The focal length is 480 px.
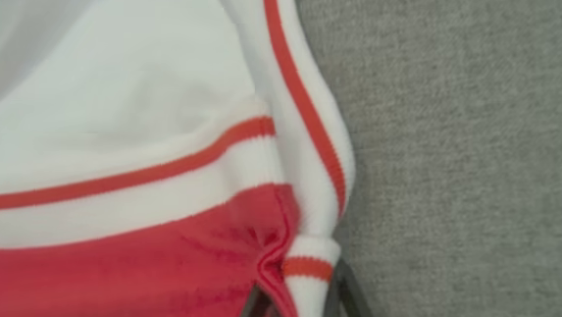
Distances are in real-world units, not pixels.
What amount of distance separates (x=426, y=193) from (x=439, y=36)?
3.7 centimetres

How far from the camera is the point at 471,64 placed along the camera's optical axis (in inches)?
4.42

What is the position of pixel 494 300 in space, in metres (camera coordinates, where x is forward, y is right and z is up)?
(0.095, 0.044, -0.029)

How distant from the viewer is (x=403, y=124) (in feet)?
0.37

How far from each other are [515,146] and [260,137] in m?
0.06

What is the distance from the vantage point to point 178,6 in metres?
0.13

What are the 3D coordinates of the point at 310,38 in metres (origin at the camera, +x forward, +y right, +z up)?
(0.128, 0.008, 0.030)

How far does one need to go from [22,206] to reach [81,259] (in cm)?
2.3

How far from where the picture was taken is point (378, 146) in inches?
4.41

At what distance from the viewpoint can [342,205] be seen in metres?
0.11

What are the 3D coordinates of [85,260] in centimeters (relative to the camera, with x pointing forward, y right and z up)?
(12.2, -5.0, -2.6)

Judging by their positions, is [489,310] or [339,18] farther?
[339,18]

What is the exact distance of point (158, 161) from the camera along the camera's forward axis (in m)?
0.12

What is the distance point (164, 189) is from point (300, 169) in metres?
0.04

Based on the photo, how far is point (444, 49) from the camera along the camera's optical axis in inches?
4.53

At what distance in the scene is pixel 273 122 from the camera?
0.12 m

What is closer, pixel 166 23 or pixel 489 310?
pixel 489 310

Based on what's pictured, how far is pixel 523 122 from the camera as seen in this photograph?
10.5 centimetres

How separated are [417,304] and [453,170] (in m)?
0.03
